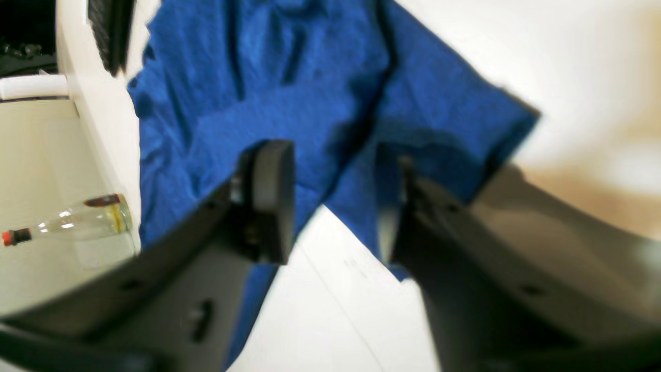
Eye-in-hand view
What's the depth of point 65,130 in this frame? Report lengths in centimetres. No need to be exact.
about 82cm

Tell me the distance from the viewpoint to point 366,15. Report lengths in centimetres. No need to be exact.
about 12cm

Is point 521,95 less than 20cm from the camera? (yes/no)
yes

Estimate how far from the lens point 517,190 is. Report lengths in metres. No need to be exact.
about 0.10m

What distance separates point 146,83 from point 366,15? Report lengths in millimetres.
about 305mm

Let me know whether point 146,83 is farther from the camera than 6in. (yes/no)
yes

